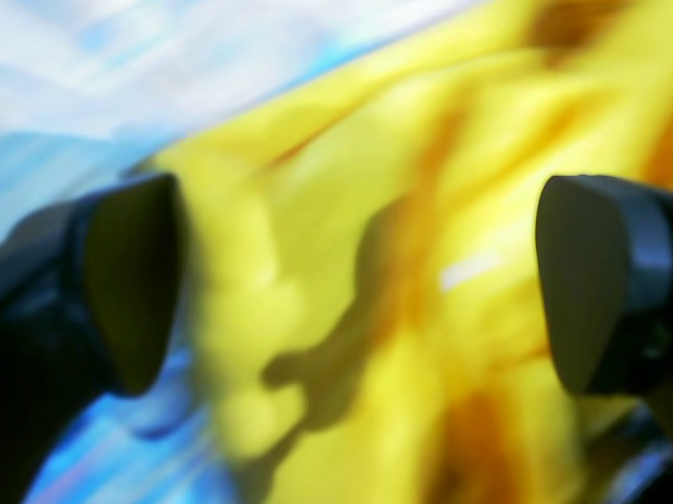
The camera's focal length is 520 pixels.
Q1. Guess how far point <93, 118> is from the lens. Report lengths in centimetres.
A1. 13.5

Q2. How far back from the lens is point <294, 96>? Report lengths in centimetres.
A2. 15.0

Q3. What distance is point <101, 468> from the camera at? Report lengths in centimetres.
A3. 14.5

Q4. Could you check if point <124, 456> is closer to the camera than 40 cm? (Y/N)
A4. Y

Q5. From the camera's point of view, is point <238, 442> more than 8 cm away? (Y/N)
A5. Y

